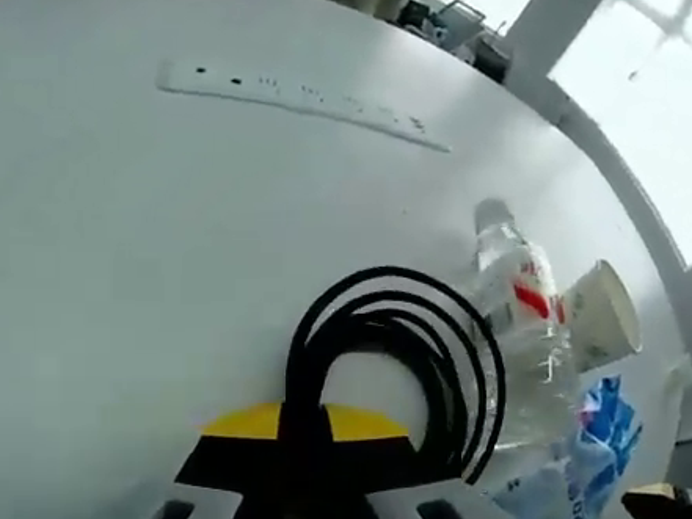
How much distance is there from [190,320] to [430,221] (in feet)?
0.561

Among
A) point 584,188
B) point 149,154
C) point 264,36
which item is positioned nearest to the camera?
point 149,154

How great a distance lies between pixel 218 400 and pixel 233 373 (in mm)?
14

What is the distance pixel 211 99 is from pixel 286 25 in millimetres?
220

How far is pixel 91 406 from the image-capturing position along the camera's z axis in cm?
9.8

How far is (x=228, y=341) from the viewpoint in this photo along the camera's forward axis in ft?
0.456

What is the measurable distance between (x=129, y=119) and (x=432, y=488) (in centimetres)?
25.4

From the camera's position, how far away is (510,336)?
16.6 centimetres

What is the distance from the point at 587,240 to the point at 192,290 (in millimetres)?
443

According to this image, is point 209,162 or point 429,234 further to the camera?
point 429,234

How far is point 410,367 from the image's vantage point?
0.166m

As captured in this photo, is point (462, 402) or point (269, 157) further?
point (269, 157)

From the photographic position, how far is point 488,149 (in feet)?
1.129

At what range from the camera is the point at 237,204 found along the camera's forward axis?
0.583 ft

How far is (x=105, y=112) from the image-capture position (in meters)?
0.174

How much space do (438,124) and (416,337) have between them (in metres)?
0.248

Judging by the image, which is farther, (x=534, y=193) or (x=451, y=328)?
(x=534, y=193)

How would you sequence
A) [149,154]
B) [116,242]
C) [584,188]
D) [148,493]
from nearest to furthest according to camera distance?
[148,493], [116,242], [149,154], [584,188]

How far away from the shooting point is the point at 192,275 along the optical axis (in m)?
0.147

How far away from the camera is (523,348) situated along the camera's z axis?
0.520ft

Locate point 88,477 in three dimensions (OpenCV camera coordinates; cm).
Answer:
(-10.2, 9.1, 8.1)

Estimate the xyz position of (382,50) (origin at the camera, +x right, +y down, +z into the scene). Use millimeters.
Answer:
(55, -292, 399)

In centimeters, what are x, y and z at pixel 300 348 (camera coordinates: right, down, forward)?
(-1.9, 3.8, 13.6)
